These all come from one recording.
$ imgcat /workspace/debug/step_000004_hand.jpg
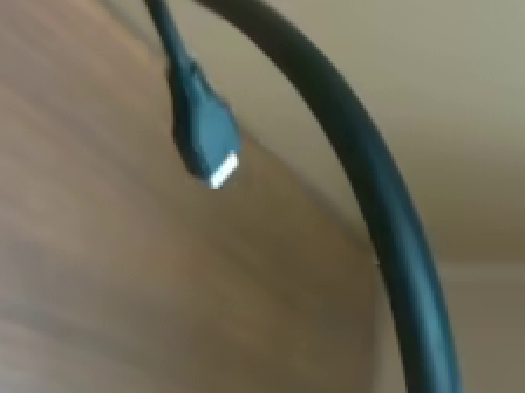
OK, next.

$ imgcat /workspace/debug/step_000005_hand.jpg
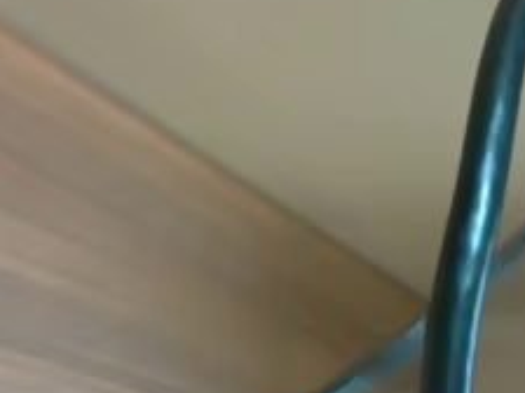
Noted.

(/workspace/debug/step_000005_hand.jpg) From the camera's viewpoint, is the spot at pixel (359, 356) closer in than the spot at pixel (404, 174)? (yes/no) no
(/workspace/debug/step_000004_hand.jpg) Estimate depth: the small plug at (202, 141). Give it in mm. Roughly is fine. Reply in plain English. It's roughly 185 mm from the lens.
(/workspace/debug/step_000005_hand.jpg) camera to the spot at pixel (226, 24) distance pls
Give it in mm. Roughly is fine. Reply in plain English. Approximately 601 mm.
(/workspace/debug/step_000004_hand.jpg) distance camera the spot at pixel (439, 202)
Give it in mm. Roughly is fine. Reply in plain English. 837 mm, roughly.
